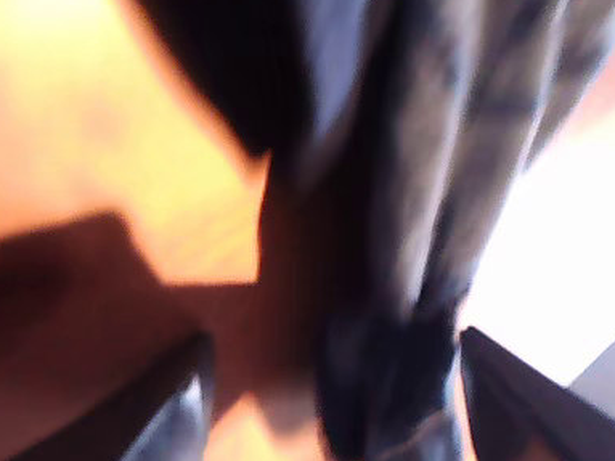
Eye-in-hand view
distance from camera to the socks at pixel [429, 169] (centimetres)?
Roughly 13.2 cm from the viewpoint.
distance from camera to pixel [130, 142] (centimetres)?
Roughly 11.0 cm from the viewpoint.
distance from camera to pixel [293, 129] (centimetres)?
Roughly 12.7 cm from the viewpoint.
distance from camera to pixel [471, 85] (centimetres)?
Roughly 13.4 cm from the viewpoint.
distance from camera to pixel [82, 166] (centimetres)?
Roughly 10.7 cm from the viewpoint.
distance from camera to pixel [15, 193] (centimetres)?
Roughly 10.3 cm from the viewpoint.
